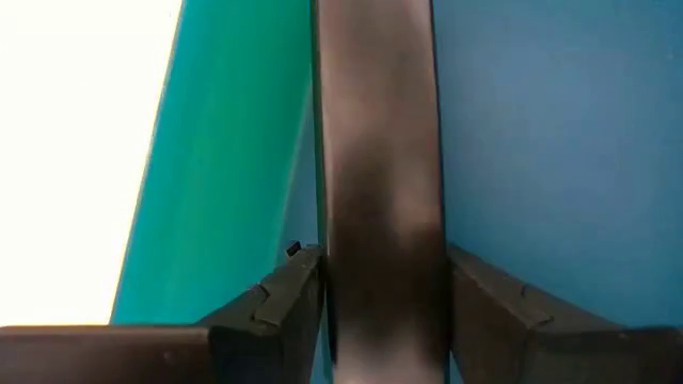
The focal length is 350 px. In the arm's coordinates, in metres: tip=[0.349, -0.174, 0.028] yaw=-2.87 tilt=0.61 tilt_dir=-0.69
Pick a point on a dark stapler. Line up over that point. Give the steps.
Dark stapler: at (380, 160)
Spot straight below the gripper: (376, 253)
Offset right in the image ≈ 0.008 m
Offset up in the image ≈ 0.025 m
Image right, in the arm's axes = (cos(yaw), sin(yaw)) = (cos(-2.87), sin(-2.87)) = (-0.963, -0.268)
Image up, in the arm's axes = (-sin(yaw), cos(yaw)) = (0.268, -0.963)
Move = offset right * image right + offset up * image up = 0.008 * (-0.963, -0.268) + 0.025 * (0.268, -0.963) = (-0.001, -0.026) m
Goal = tip + move = (0.349, -0.174) + (-0.001, -0.026) = (0.348, -0.200) m
Distance to move = sqrt((-0.001)^2 + (-0.026)^2) = 0.026 m
Lined up before moving (within 0.02 m)? 0.026 >= 0.02, so no
